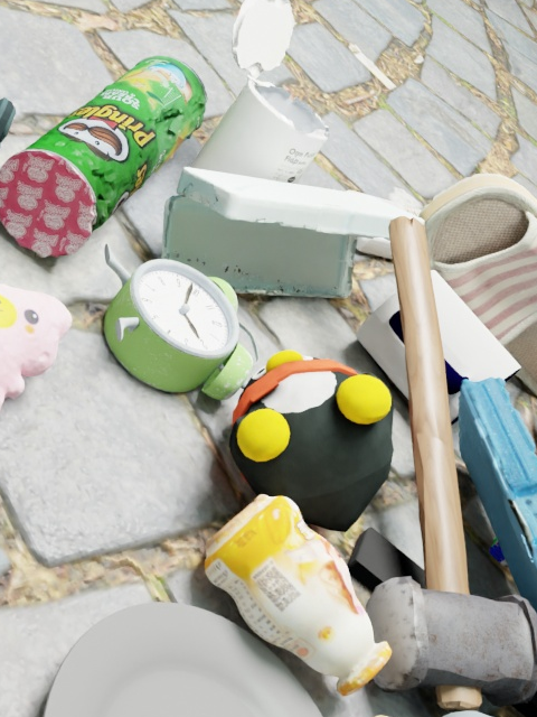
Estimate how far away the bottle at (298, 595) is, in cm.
55.3
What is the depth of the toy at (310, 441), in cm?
62.4
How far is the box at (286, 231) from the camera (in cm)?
75.1
